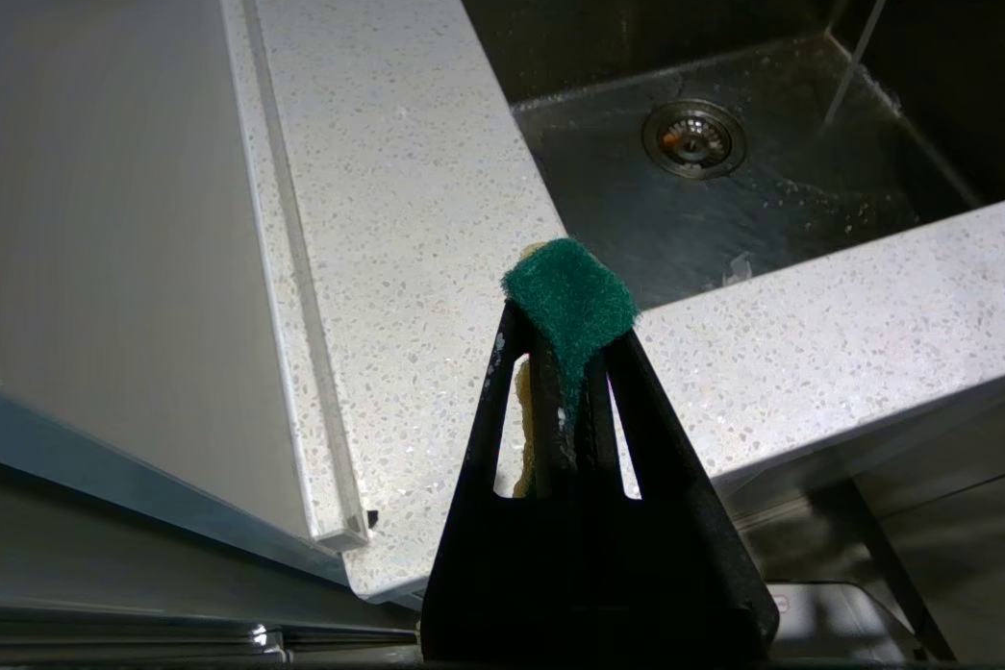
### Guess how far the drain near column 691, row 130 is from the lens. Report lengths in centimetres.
72.3 centimetres

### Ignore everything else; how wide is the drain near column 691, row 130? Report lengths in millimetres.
118 millimetres

